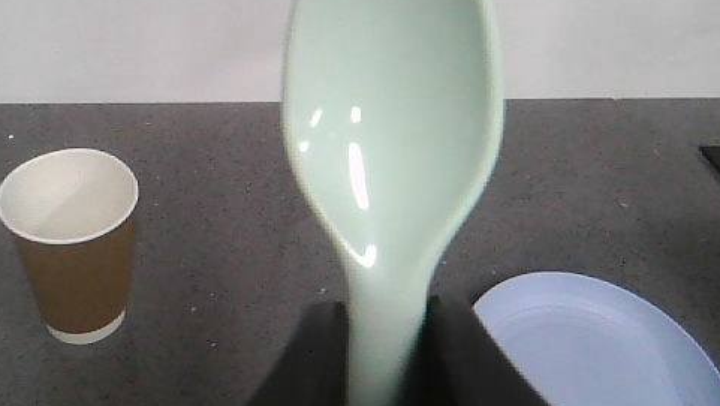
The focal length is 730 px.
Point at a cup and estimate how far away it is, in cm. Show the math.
Location: (66, 201)
Endpoints: (48, 153), (120, 321)
Apparent size = sqrt((120 - 48)^2 + (321 - 153)^2) = 183 px
True size: about 13.9 cm
Depth = focal length * true size / apparent size = 730 * 13.9 / 183 = 55.4 cm
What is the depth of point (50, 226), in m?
0.543
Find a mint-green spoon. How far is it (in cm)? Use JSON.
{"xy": [392, 104], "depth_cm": 12.9}
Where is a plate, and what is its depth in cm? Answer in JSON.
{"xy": [605, 358], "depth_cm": 61.6}
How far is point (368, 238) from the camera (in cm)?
11.9
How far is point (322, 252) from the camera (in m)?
0.663
